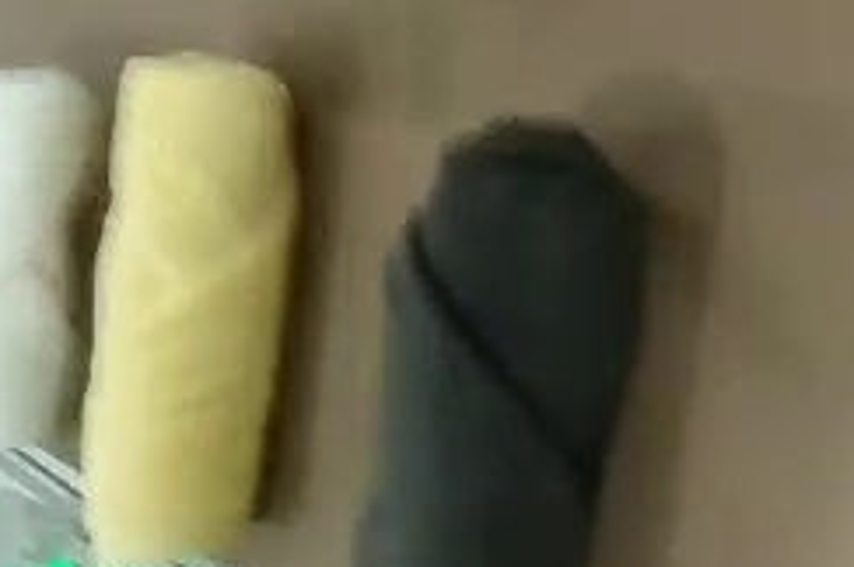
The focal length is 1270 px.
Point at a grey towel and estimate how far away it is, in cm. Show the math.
Position in the image: (502, 428)
Endpoints: (381, 427), (611, 451)
Size in the image = √((611 - 381)² + (451 - 427)²) = 231 px
Actual size ≈ 7.7 cm
Depth = focal length × actual size / size in the image = 1270 × 7.7 / 231 = 42.3 cm
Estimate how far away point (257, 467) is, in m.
0.580
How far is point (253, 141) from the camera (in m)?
0.525
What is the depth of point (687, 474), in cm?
40.6
